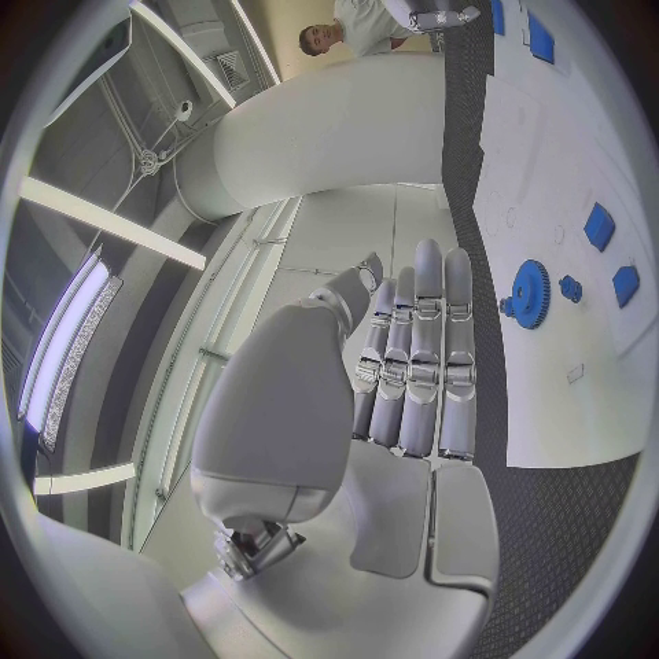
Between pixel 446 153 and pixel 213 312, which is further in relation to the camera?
pixel 213 312

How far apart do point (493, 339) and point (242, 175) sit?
170.9 centimetres

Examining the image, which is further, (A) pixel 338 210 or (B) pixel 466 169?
(A) pixel 338 210

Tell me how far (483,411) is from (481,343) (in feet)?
0.318

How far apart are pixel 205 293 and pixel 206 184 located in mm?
802

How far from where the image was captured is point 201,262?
1.166 m

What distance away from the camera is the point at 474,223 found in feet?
0.949

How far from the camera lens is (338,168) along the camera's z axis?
3.702 ft

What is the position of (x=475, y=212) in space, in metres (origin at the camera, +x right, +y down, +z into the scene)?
(0.280, -0.187, 0.276)

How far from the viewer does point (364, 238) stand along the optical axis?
132.0cm

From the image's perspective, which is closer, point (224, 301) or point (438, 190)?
point (438, 190)

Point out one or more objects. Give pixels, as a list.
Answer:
- blue gear (529, 293)

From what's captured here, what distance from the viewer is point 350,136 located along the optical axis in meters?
0.913

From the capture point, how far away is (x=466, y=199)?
1.041 ft

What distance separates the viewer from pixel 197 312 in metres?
1.418

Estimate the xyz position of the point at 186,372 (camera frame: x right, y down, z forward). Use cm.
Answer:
(-126.5, 28.9, 129.8)

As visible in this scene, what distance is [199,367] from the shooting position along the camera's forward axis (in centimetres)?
138.6

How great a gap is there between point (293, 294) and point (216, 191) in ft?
3.694
